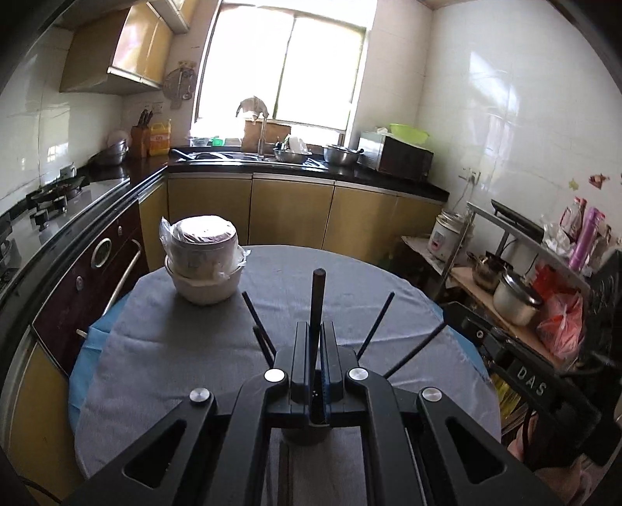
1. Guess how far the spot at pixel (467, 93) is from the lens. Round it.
106 cm
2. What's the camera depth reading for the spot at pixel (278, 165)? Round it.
110 cm
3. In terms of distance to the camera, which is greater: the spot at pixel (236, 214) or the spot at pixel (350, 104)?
the spot at pixel (350, 104)
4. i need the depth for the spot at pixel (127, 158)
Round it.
105 cm
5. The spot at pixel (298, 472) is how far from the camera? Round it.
24 cm
